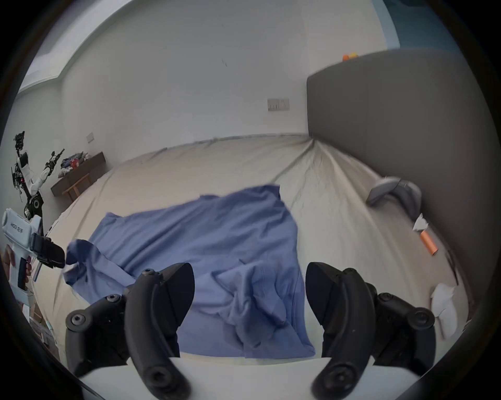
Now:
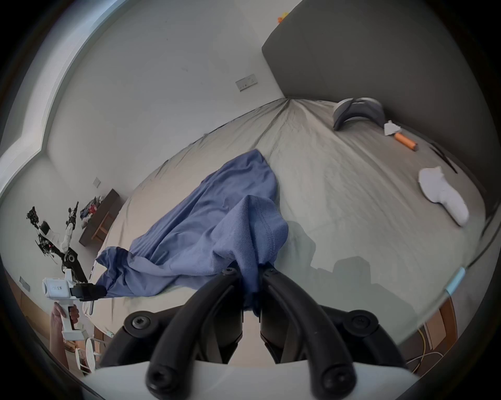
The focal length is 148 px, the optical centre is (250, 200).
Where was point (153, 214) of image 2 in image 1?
[126, 211]
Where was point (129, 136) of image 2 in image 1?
[139, 105]
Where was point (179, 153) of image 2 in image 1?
[181, 146]
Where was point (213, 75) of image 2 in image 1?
[249, 82]
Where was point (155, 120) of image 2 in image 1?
[172, 102]
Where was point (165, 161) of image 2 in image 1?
[163, 148]
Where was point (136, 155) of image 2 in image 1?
[138, 129]
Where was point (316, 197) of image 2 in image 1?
hidden
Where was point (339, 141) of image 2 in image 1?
[372, 222]
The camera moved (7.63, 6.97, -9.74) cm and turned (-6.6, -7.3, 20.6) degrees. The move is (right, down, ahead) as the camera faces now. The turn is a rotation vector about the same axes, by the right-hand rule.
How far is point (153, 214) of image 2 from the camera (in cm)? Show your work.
Same point in image 1: (126, 211)
Lens distortion: too large to triangulate
Estimated depth ≈ 57.3 cm
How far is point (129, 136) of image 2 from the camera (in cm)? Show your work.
Same point in image 1: (139, 105)
Lens distortion: too large to triangulate
Estimated depth ≈ 107.9 cm
